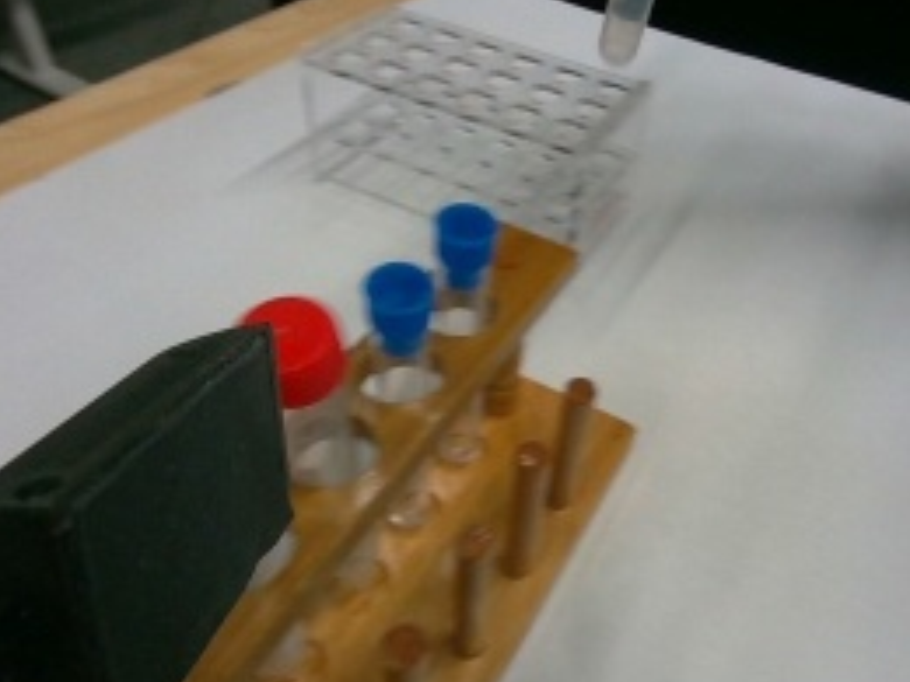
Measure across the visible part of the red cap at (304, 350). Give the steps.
Physical span ~ 2.1 cm
Endpoints: (277, 299), (326, 392)
Span in the image = sqrt((326 - 277)**2 + (392 - 299)**2) = 105 px
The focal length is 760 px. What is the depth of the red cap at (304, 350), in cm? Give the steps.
Depth = focal length * physical span / span in the image = 760 * 2.1 / 105 = 15.2 cm
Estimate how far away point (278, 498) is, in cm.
8.7
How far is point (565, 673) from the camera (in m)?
0.235
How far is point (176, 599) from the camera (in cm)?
6.8
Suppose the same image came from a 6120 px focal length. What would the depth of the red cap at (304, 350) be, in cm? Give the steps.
Depth = focal length * physical span / span in the image = 6120 * 2.1 / 105 = 122.4 cm
